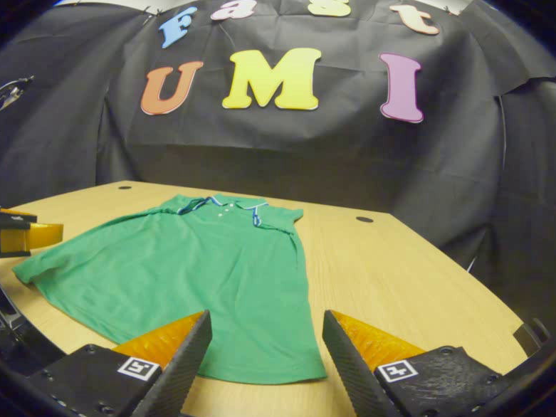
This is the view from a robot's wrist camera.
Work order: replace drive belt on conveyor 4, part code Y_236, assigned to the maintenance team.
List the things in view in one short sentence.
A green shirt, a light tabletop, black sheeting, colourful letters and gripper fingers with orange parts are in view.

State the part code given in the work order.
Y_236

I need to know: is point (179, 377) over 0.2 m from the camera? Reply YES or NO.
NO

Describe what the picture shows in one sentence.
A green collared shirt lies spread out on a light wooden table in front of a black backdrop with colourful letters, with a gripper's fingers at the bottom edge.

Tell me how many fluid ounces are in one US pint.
16 fluid ounces

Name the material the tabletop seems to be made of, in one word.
Wood

